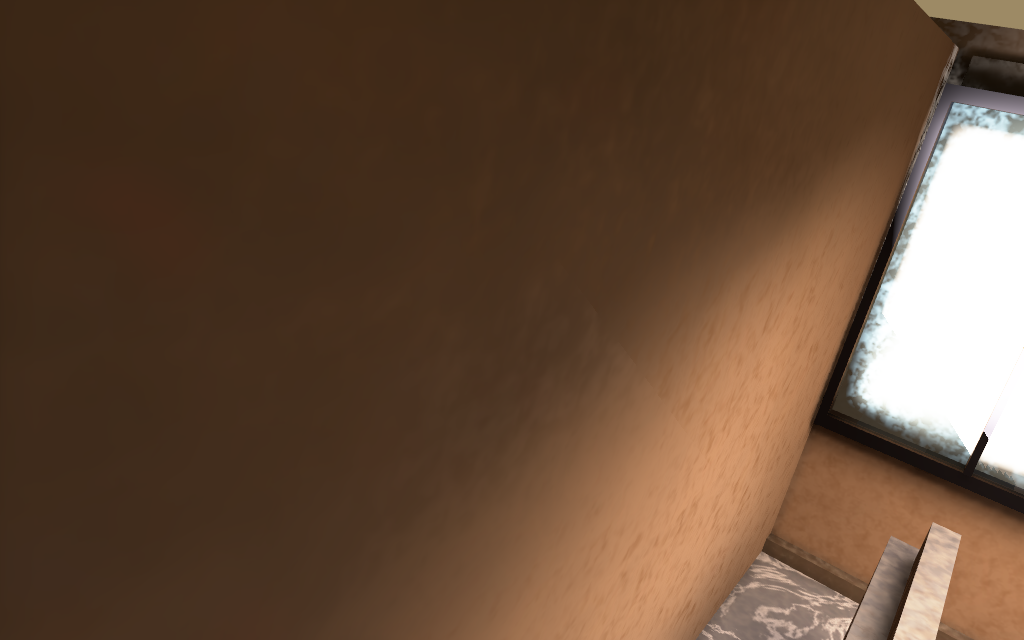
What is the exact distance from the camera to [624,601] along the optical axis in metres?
1.862

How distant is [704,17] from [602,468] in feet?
2.582

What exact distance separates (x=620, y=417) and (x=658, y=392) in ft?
0.522

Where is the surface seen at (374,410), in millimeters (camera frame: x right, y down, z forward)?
(-141, 93, 752)

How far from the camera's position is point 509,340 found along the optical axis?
91.9 centimetres

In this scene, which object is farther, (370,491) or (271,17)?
(370,491)

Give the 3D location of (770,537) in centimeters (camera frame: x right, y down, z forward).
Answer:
(131.1, 110.3, 370.7)

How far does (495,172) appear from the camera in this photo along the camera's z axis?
0.768 m

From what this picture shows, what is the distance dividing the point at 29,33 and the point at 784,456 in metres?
3.206

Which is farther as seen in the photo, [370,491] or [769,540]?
[769,540]

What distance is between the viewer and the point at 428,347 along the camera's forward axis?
2.581 ft

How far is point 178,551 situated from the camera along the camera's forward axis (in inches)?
24.01

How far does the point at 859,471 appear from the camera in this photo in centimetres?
343.2

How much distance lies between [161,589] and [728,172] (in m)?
1.108

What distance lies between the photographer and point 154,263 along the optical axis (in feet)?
1.636

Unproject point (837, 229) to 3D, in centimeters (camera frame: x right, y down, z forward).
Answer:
(102.2, -28.4, 229.5)

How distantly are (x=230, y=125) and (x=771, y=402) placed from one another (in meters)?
2.274

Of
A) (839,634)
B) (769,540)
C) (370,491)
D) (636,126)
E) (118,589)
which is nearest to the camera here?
(118,589)

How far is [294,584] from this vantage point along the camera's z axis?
751 mm

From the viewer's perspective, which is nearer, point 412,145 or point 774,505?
point 412,145

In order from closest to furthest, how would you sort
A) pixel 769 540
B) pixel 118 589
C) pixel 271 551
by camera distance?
pixel 118 589 → pixel 271 551 → pixel 769 540

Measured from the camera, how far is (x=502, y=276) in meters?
0.852

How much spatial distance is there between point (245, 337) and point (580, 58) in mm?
481
